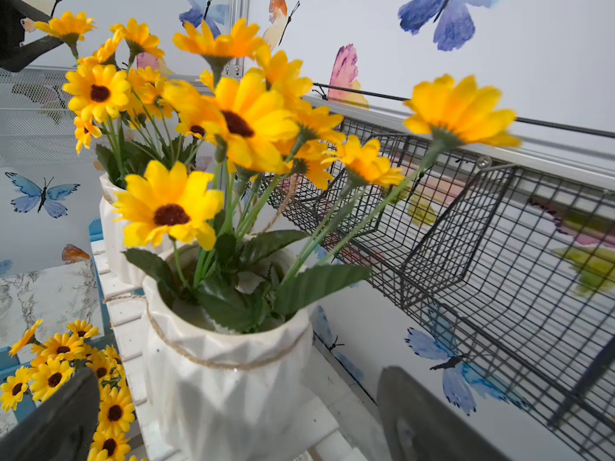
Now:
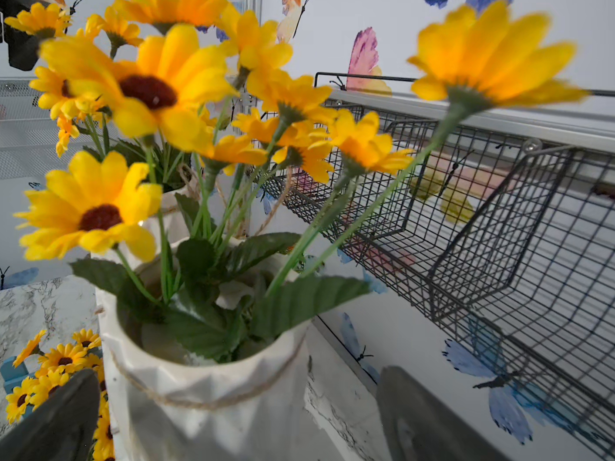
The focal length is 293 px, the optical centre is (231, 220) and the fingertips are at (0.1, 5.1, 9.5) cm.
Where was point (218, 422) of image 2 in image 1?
[250, 380]
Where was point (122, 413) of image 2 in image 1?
[159, 381]
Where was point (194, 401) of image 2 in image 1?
[232, 363]
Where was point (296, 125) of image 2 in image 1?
[310, 142]
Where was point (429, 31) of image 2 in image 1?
[421, 86]
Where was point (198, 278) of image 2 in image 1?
[221, 267]
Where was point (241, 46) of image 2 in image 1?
[272, 78]
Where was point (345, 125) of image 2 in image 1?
[352, 146]
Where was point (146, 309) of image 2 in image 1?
[177, 293]
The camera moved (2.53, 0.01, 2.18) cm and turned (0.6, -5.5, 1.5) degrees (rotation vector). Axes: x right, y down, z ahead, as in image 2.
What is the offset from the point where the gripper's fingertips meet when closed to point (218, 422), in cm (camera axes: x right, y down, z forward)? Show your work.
Same point in image 1: (250, 380)
Lens distortion: small
Corrected for the turn = (250, 380) rotated by (-0.6, 5.5, -1.5) degrees = (283, 385)
Shift in x = 283 − 218 = 65 px
Pixels from centre = 283 − 231 = 52 px
Depth = (focal length × move right − pixels from centre × move ahead) / shift = (293 × 2.53 − 52 × 2.18) / 65 = (741.29 − 113.36) / 65 = 627.93 / 65 = 9.7 cm
Right of the camera ≈ -0.4 cm
Down from the camera ≈ 6.2 cm
From the fingertips = (right, down, depth) − fingertips = (-0.4, 6.2, 9.7) − (0.1, 5.1, 9.5) = (-0.5, 1.1, 0.2) cm
Between the fingers? maybe
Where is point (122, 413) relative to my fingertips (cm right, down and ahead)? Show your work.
Same point in image 1: (159, 381)
Lens distortion: small
Corrected for the turn = (159, 381) rotated by (-0.6, 5.5, -1.5) degrees = (192, 384)
Shift in x = 192 − 122 = 70 px
Pixels from centre = 192 − 231 = -39 px
Depth = (focal length × move right − pixels from centre × move ahead) / shift = (293 × 2.53 − (-39) × 2.18) / 70 = (741.29 − (-85.02)) / 70 = 826.31 / 70 = 11.8 cm
Right of the camera ≈ -4.4 cm
Down from the camera ≈ 7.3 cm
From the fingertips = (right, down, depth) − fingertips = (-4.4, 7.3, 11.8) − (0.1, 5.1, 9.5) = (-4.5, 2.2, 2.3) cm
Between the fingers? no
